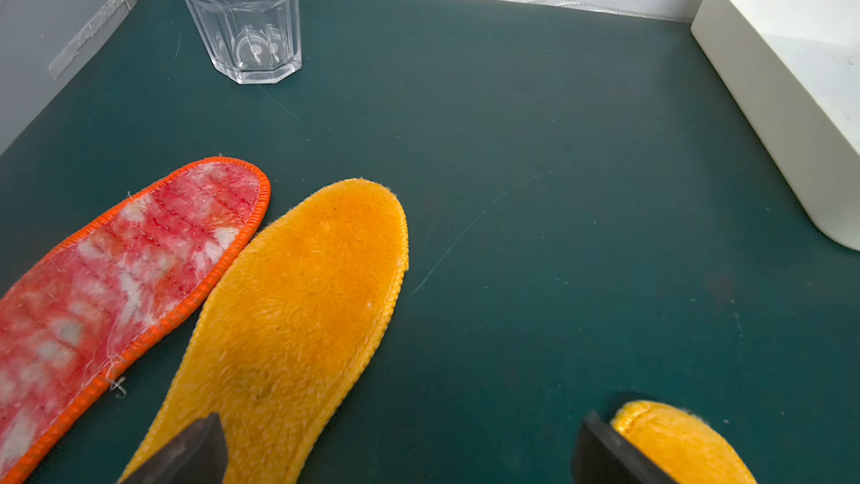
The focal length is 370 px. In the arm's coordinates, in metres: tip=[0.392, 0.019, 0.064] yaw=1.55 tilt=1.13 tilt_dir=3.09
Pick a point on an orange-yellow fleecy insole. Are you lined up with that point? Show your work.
Orange-yellow fleecy insole: at (298, 308)
Where the gripper would land if lowered vertically: (393, 475)
Offset right in the image ≈ -0.043 m
Offset up in the image ≈ 0.057 m
Image right, in the arm's axes = (cos(yaw), sin(yaw)) = (cos(1.55), sin(1.55)) = (0.021, 1.000)
Image up, in the arm's axes = (-sin(yaw), cos(yaw)) = (-1.000, 0.021)
Move = offset right × image right + offset up × image up = -0.043 × (0.021, 1.000) + 0.057 × (-1.000, 0.021) = (-0.058, -0.042) m
Goal = tip + move = (0.392, 0.019) + (-0.058, -0.042) = (0.334, -0.023) m
Length of the move = √((-0.058)² + (-0.042)²) = 0.072 m
Lined up (within 0.02 m)? 0.072 ≥ 0.02, so no
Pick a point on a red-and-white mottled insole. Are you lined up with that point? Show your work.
Red-and-white mottled insole: at (118, 286)
Where the gripper would land if lowered vertically: (393, 475)
Offset right in the image ≈ -0.123 m
Offset up in the image ≈ 0.064 m
Image right, in the arm's axes = (cos(yaw), sin(yaw)) = (cos(1.55), sin(1.55)) = (0.021, 1.000)
Image up, in the arm's axes = (-sin(yaw), cos(yaw)) = (-1.000, 0.021)
Move = offset right × image right + offset up × image up = -0.123 × (0.021, 1.000) + 0.064 × (-1.000, 0.021) = (-0.067, -0.122) m
Goal = tip + move = (0.392, 0.019) + (-0.067, -0.122) = (0.325, -0.103) m
Length of the move = √((-0.067)² + (-0.122)²) = 0.139 m
Lined up (within 0.02 m)? 0.139 ≥ 0.02, so no
